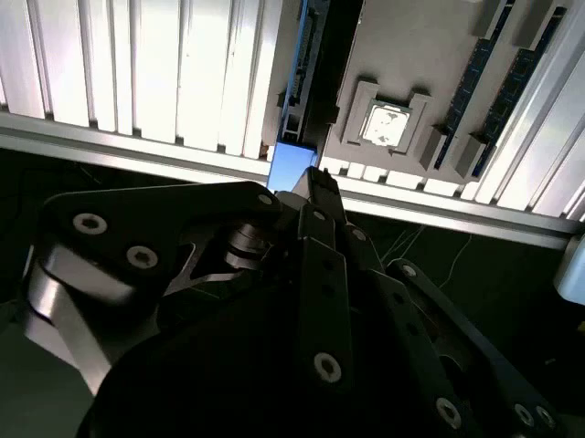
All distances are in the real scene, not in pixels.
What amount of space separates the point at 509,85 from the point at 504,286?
1498mm

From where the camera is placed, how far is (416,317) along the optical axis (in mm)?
91

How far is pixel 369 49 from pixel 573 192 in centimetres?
25.7

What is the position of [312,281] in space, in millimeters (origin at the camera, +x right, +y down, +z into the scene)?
(5, 15, 84)

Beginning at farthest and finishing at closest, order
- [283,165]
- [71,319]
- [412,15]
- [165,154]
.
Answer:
[165,154]
[412,15]
[283,165]
[71,319]

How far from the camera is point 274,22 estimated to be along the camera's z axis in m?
0.290

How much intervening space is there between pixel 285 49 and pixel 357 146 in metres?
0.102

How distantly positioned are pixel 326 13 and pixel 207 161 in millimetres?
228

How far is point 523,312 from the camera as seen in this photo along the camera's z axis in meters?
1.603

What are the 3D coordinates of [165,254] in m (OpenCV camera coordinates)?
(-0.026, 0.008, 0.076)

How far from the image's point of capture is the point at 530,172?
0.351 meters

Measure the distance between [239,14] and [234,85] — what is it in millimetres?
56

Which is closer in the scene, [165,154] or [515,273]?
[165,154]

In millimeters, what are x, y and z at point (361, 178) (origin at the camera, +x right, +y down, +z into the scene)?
(70, -39, 361)

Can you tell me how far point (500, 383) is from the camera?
0.087 metres

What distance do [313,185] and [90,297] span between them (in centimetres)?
9.7

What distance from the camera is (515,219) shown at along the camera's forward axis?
38.4 cm

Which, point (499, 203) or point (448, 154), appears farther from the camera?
point (499, 203)

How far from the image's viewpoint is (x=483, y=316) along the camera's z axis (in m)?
1.631

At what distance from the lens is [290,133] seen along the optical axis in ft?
0.582

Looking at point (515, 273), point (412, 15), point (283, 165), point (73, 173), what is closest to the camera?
point (283, 165)

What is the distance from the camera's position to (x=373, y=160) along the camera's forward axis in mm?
340
